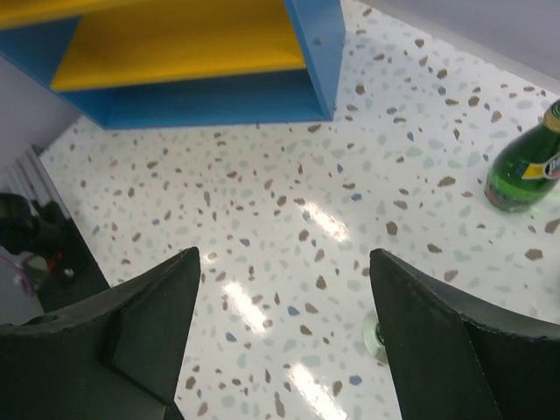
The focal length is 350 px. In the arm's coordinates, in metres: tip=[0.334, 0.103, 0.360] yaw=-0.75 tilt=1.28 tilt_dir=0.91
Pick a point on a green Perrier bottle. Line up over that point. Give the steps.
Green Perrier bottle: at (523, 174)
Where the gripper would land: (363, 322)
Gap right in the picture: about 0.189 m
Gap up in the picture: about 0.136 m
Picture right, in the arm's axes = (cos(yaw), sin(yaw)) = (cos(-0.75), sin(-0.75)) = (0.732, -0.682)
Picture up, in the arm's axes = (-sin(yaw), cos(yaw)) = (0.682, 0.732)
Move = gap right * picture right + gap up * picture up = 0.189 * (0.732, -0.682) + 0.136 * (0.682, 0.732) = (0.231, -0.029) m
Target = tip + move = (0.334, 0.103) + (0.231, -0.029) = (0.565, 0.074) m
Distance to move = sqrt(0.231^2 + (-0.029)^2) = 0.233 m
Lined up before the move (within 0.02 m)? 0.233 >= 0.02, so no
